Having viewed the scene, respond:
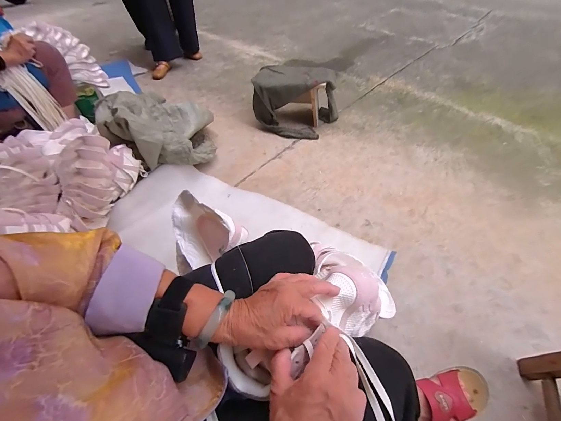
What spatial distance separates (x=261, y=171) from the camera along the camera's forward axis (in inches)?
46.41

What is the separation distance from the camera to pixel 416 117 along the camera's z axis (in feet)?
4.676

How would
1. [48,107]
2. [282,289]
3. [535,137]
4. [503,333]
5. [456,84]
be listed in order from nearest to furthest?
[282,289]
[503,333]
[48,107]
[535,137]
[456,84]

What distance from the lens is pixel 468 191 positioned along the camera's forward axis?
1070mm

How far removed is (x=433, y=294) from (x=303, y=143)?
0.853 meters

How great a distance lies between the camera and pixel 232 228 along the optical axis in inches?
19.03

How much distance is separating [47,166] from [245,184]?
67.2 cm

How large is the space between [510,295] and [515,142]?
2.849ft

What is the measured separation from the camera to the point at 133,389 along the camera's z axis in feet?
0.657

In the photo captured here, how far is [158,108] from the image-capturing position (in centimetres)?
109.9

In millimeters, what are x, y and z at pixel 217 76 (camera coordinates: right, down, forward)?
(-452, -954, 1841)

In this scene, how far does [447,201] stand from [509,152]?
1.629 ft

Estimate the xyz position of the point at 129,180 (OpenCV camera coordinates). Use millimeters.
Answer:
(-594, -118, 1019)

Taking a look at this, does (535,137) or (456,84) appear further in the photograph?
(456,84)

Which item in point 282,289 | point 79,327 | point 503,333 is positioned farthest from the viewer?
point 503,333

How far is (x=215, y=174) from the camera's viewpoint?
3.806 feet

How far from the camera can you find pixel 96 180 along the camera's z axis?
33.88 inches

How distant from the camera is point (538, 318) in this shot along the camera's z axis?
29.51 inches

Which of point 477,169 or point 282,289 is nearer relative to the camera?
point 282,289

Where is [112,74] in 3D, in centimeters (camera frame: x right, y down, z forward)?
(-117.0, -94.8, 180.5)

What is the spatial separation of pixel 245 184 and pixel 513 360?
102.5 centimetres

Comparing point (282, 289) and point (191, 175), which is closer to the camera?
point (282, 289)

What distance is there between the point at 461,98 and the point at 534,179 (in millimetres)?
707
